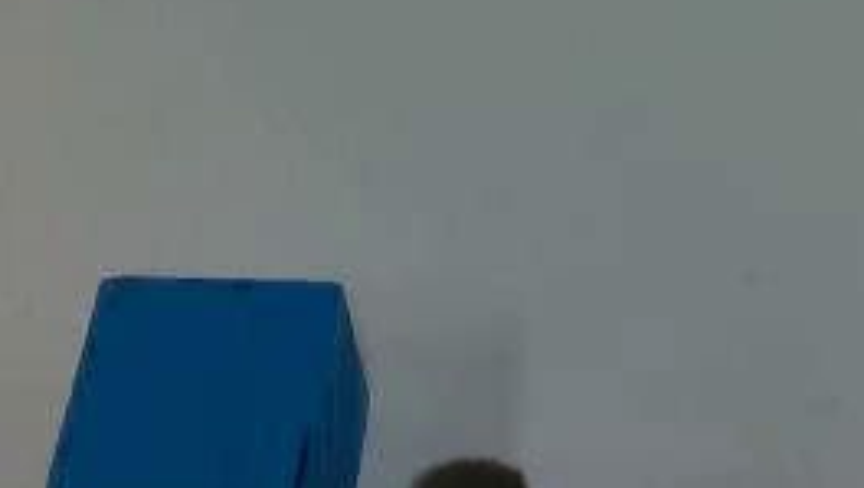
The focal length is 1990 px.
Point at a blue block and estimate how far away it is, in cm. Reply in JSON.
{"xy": [204, 476], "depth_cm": 37.7}
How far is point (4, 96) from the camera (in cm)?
50.5
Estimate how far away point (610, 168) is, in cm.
48.4
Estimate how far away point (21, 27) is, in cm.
52.0
